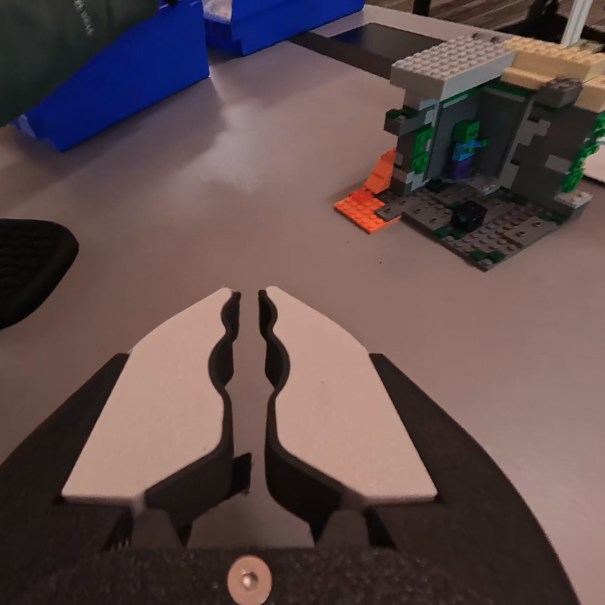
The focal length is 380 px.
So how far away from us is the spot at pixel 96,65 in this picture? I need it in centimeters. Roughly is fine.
44
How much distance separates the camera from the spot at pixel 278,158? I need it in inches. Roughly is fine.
16
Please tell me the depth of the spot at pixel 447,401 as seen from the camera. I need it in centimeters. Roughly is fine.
22
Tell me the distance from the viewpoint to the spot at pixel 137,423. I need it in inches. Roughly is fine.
3
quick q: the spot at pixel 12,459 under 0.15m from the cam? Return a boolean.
True
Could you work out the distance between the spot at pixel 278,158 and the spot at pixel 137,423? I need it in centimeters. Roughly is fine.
38
